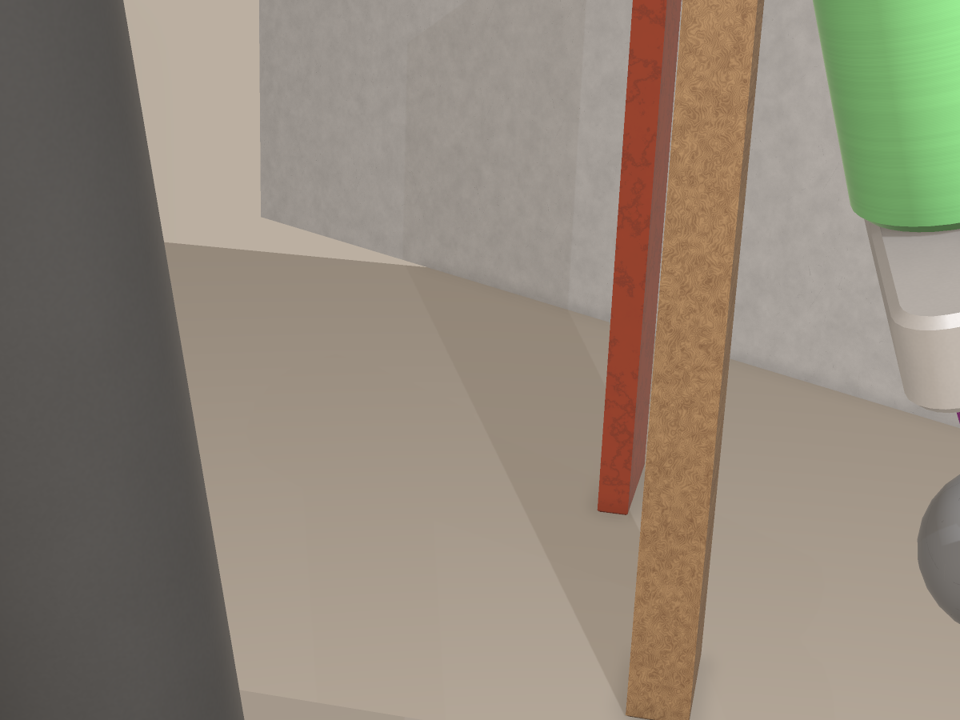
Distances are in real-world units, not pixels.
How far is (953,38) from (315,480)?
279.4cm

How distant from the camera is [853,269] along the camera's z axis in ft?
12.158

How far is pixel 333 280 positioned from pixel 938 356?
4411 mm

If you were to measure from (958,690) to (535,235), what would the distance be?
8.005 ft

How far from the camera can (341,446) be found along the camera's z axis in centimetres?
328.9

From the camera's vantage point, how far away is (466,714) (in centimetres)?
222.4

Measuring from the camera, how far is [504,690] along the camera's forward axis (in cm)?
229.6

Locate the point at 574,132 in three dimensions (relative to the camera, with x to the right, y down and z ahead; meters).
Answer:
(0.284, -0.688, 4.319)

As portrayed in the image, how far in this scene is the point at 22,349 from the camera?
7.70 inches

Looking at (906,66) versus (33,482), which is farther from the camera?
(906,66)

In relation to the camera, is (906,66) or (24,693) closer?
(24,693)

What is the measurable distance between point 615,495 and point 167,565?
2775 millimetres

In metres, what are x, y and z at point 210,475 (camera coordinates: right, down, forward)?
(-0.585, 0.250, 3.092)

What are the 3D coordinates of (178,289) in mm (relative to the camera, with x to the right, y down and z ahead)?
(-955, -224, 4528)

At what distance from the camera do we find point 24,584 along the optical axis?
20.8 cm

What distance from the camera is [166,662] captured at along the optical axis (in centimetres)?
22.5

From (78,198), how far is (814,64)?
3674 mm

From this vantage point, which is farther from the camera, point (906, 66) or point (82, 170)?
point (906, 66)

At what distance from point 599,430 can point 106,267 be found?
327.2 cm

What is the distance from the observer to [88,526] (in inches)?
8.23

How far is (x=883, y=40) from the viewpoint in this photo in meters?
0.364
